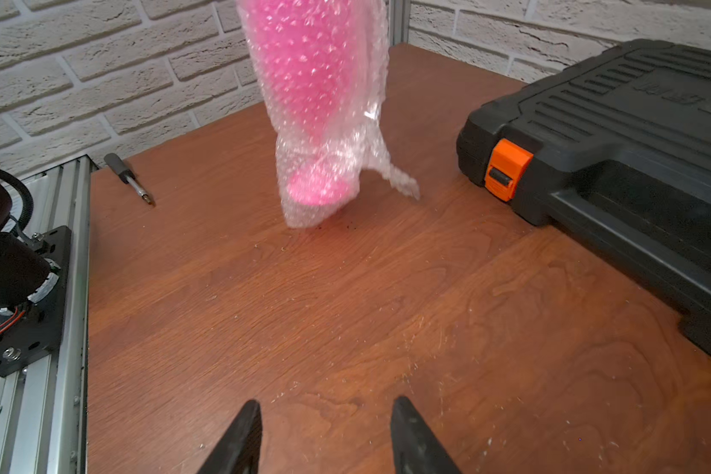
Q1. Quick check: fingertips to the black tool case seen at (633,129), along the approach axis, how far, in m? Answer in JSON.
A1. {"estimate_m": 0.194}

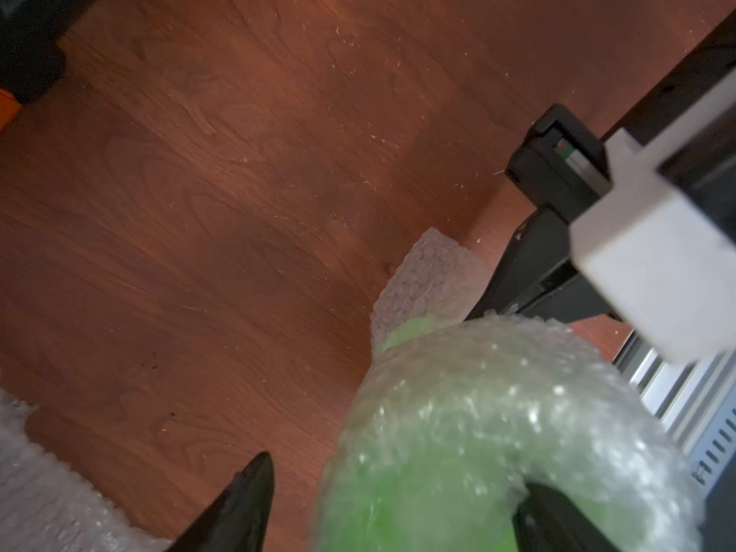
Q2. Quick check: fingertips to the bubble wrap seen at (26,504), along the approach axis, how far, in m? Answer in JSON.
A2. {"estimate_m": 0.060}

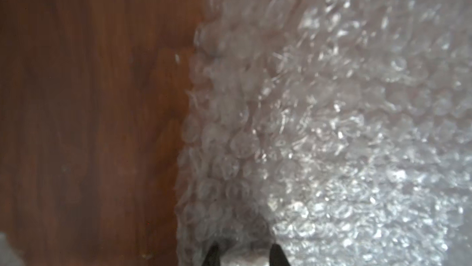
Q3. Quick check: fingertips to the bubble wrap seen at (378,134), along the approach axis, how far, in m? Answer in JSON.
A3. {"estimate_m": 0.011}

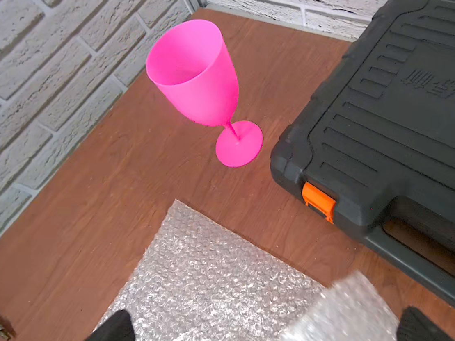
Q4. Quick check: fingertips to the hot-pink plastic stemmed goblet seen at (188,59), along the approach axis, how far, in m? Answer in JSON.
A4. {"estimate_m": 0.282}

